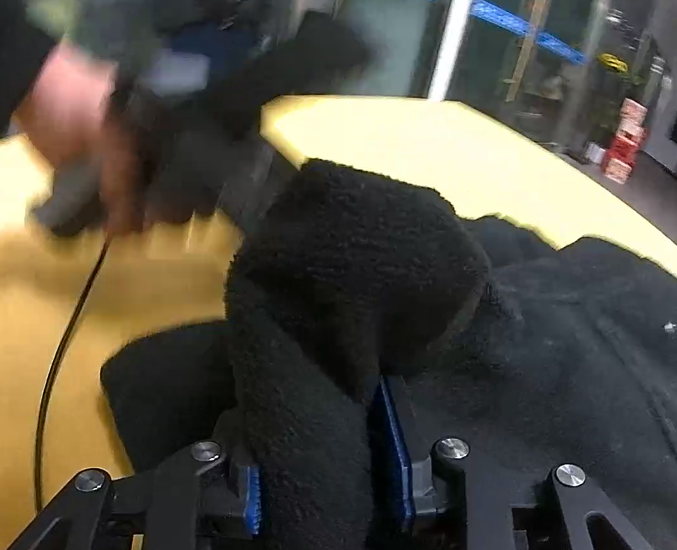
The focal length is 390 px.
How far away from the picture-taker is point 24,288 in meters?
0.258

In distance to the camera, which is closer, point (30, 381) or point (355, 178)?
point (355, 178)

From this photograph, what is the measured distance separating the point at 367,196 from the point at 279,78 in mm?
126

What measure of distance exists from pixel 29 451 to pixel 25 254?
210mm

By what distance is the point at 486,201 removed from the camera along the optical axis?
527 mm

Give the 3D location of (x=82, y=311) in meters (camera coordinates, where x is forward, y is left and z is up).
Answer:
(0.257, 0.196, -0.028)

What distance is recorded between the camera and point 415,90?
2.505 metres

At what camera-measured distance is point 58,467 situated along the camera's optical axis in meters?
0.165

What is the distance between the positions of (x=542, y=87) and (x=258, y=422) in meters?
4.214

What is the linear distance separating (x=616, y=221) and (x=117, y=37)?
177.1 centimetres

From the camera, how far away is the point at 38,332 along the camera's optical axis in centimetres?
23.2

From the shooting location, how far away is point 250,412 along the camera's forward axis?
0.085 meters

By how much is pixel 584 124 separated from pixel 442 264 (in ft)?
17.925

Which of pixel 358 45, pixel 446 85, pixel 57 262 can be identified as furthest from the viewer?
pixel 446 85

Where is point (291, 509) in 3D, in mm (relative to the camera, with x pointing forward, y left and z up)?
(74, 10, -51)

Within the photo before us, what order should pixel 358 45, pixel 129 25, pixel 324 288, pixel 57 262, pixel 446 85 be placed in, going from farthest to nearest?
pixel 446 85, pixel 129 25, pixel 57 262, pixel 358 45, pixel 324 288

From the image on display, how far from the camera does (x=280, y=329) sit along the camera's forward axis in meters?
0.092

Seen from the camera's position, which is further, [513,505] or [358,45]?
[358,45]

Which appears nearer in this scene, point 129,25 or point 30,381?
point 30,381

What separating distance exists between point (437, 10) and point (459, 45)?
287 millimetres

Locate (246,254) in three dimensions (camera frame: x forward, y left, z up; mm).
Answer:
(94, 22, 5)

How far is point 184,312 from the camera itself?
0.281 metres

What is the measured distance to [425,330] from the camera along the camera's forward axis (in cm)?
9.7
